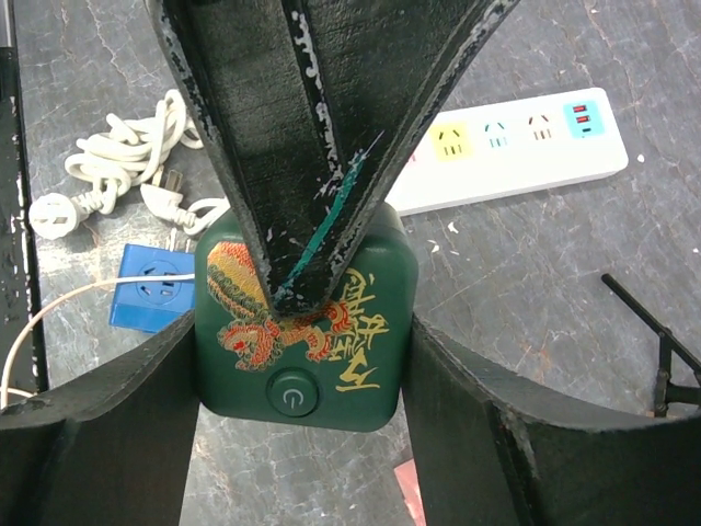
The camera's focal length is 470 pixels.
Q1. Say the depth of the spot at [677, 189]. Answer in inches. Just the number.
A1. 18.7

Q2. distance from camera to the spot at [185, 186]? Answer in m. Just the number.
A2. 0.394

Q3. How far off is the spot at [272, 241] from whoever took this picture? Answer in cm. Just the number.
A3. 10.2

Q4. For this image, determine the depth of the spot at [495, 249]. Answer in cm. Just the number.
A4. 43.2

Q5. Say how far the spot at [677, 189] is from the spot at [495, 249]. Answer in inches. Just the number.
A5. 7.7

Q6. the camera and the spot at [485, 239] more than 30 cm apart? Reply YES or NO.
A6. YES.

